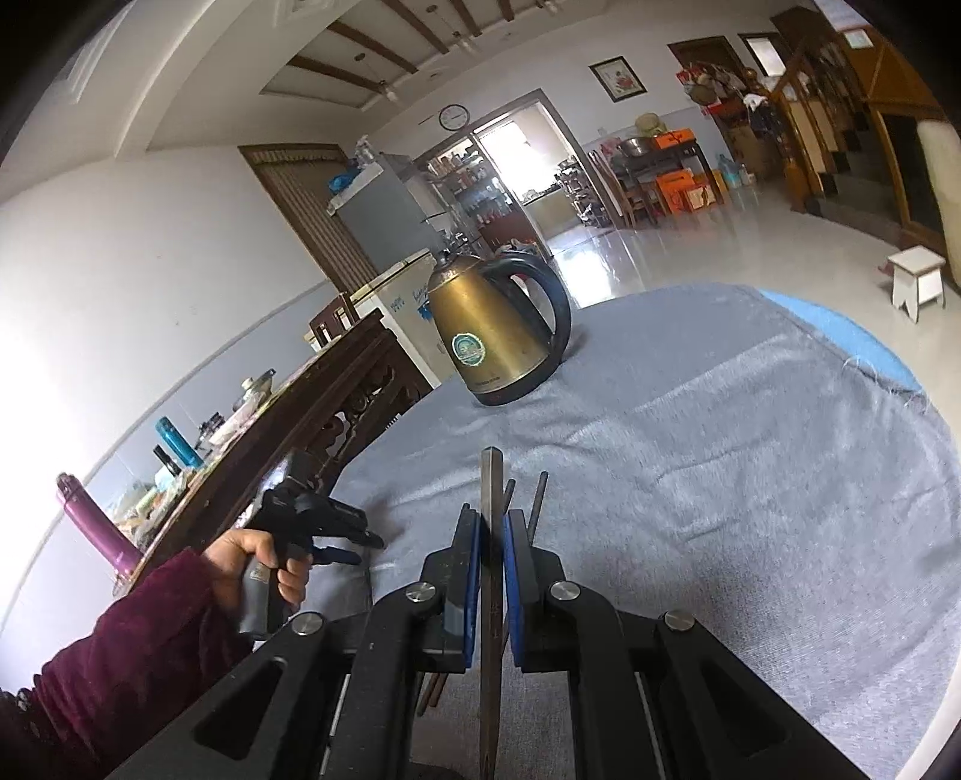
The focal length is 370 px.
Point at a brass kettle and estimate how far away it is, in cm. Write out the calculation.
Position in the image: (495, 334)
Edge pixels: (480, 258), (533, 388)
Apparent size = sqrt((533 - 480)^2 + (388 - 258)^2) = 140 px
True size ≈ 20.3 cm
Depth = focal length * true size / apparent size = 370 * 20.3 / 140 = 53.6 cm
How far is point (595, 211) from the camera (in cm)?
400.3
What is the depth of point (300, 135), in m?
2.330
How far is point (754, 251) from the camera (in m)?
1.688
